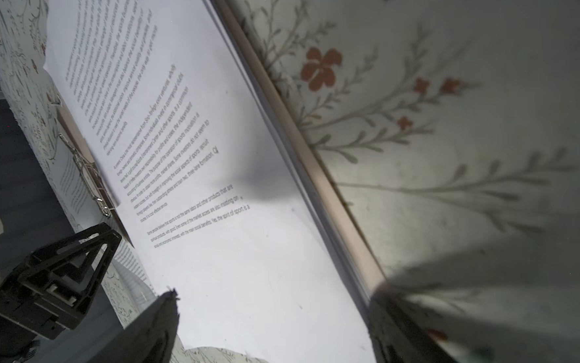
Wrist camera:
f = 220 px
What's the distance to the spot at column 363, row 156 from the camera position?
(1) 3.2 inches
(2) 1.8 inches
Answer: (1) 3.2 inches
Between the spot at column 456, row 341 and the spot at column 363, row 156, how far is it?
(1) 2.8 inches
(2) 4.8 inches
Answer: (1) 2.8 inches
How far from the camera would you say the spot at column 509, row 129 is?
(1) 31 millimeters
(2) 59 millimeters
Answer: (2) 59 millimeters
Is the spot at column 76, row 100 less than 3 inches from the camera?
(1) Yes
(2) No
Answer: (2) No
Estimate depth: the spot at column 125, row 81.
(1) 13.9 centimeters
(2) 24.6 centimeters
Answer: (1) 13.9 centimeters
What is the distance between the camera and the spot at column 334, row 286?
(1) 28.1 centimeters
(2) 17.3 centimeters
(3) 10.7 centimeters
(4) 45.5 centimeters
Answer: (3) 10.7 centimeters
